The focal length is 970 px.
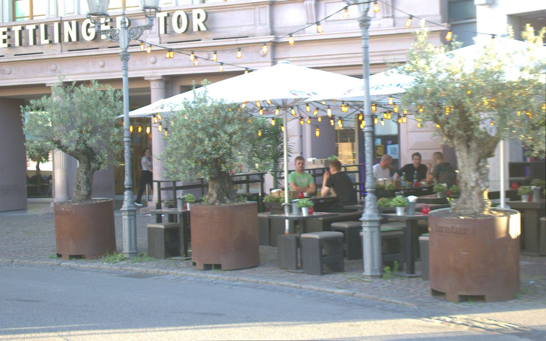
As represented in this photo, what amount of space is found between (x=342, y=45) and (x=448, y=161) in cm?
440

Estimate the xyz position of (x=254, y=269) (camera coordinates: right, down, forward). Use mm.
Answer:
(-224, 1395, 13349)

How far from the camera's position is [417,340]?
793cm

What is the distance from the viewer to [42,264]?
1510cm

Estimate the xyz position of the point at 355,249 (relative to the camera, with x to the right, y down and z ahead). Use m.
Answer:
(1.21, 1.18, 13.98)

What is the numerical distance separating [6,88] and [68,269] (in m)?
12.9

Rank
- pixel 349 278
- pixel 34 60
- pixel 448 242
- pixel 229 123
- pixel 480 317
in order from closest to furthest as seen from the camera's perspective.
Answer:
pixel 480 317
pixel 448 242
pixel 349 278
pixel 229 123
pixel 34 60

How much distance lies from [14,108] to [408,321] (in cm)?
1968

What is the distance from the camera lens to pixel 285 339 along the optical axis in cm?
803

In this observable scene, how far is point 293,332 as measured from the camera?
836 centimetres

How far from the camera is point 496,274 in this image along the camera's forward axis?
32.8 ft

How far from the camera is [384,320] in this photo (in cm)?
909

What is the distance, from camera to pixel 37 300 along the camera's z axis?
10771mm

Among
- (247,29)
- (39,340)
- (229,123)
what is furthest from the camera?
(247,29)

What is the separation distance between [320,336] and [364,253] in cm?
602

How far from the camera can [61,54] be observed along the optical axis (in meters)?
24.4

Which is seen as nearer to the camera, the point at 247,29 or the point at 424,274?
the point at 424,274

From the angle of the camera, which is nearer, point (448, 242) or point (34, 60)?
point (448, 242)

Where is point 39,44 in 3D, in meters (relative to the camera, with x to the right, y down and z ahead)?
(-5.94, -3.12, 24.94)

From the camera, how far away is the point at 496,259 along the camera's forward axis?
9951 mm

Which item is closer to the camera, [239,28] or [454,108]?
[454,108]

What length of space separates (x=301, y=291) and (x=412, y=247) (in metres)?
2.24

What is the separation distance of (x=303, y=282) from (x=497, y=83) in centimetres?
381
